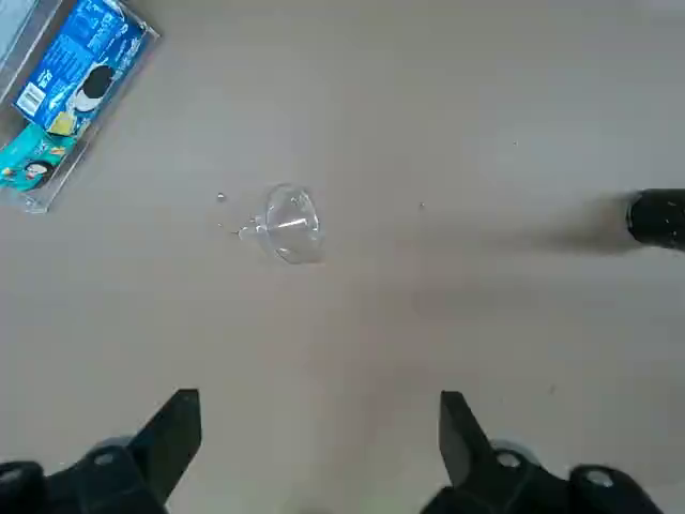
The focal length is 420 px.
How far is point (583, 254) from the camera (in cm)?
63.2
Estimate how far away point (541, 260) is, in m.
0.634
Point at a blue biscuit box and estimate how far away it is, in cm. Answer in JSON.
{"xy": [96, 47], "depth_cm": 51.5}
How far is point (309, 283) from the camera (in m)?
0.637
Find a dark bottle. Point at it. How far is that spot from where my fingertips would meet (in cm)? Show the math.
Where the fingertips would meet: pixel (322, 397), depth ≈ 15.6 cm
Dark bottle: pixel (655, 216), depth ≈ 57.2 cm
Ahead = object depth - fingertip depth = 57.2 - 15.6 = 41.6 cm
Right of the fingertips ≈ 44.0 cm
Down from the fingertips ≈ -11.5 cm
Straight-line distance = √(ahead² + right² + down²) = √(41.6² + 44.0² + (-11.5)²) = 61.6 cm
